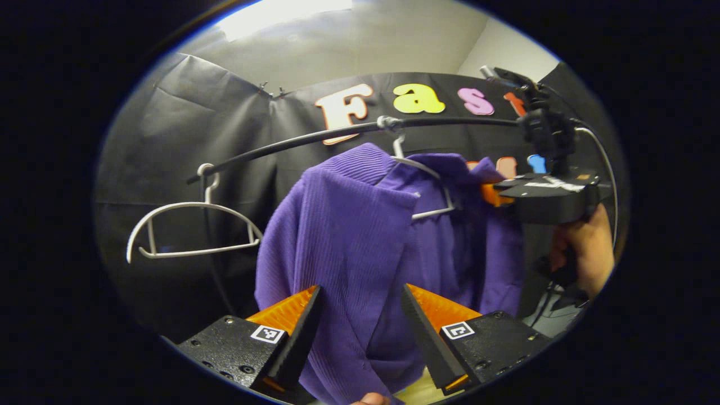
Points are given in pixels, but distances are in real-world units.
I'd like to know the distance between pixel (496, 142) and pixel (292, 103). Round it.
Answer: 100 centimetres
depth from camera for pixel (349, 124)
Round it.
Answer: 66 centimetres
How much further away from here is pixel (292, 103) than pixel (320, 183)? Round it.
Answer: 61 centimetres
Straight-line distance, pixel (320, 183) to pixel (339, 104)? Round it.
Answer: 73 centimetres
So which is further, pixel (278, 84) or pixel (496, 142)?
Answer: pixel (278, 84)
